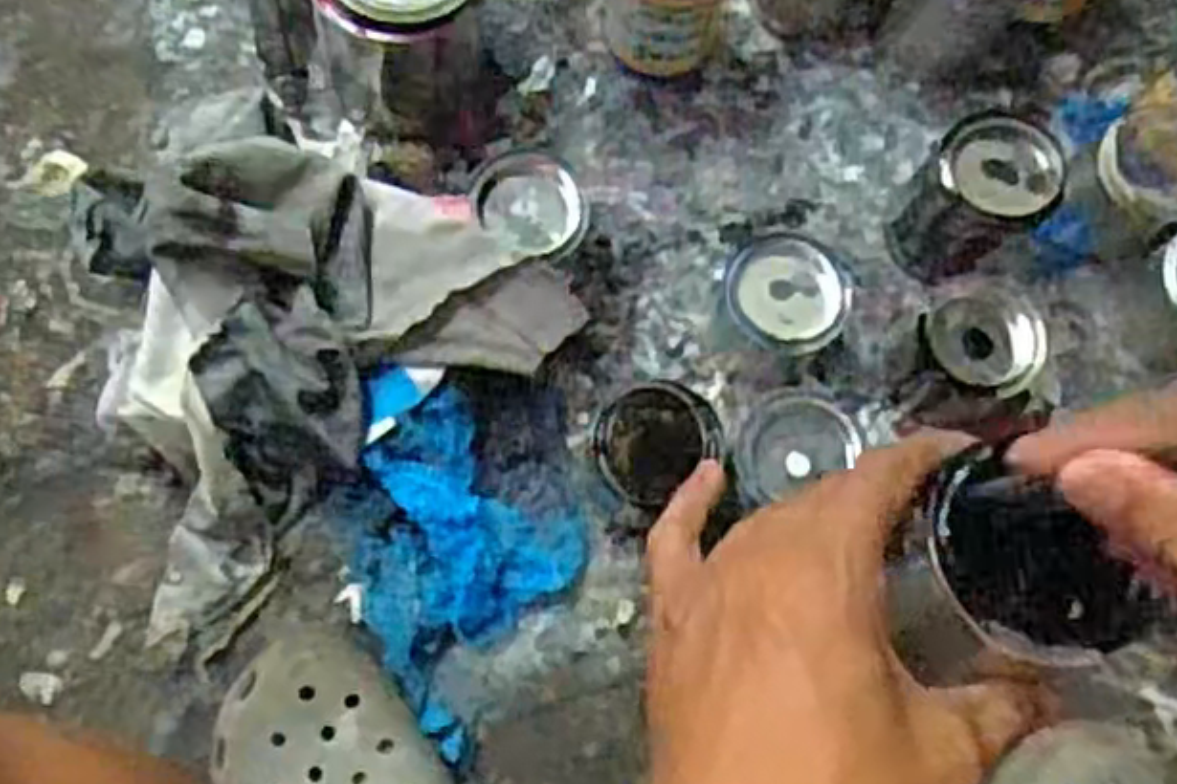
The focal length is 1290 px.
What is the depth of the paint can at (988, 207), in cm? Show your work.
Edges: (889, 250), (1053, 132)
Physical size ≈ 12.0 cm
Apparent size = √((1053 − 889)² + (250 − 132)²) = 202 px
Depth = focal length × physical size ÷ apparent size = 1290 × 12.0 ÷ 202 = 76.6 cm
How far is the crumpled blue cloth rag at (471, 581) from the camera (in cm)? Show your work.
Edges: (481, 374), (460, 767)
Physical size ≈ 22.5 cm
Apparent size = √((481 − 460)² + (767 − 374)²) = 394 px
Depth = focal length × physical size ÷ apparent size = 1290 × 22.5 ÷ 394 = 73.7 cm
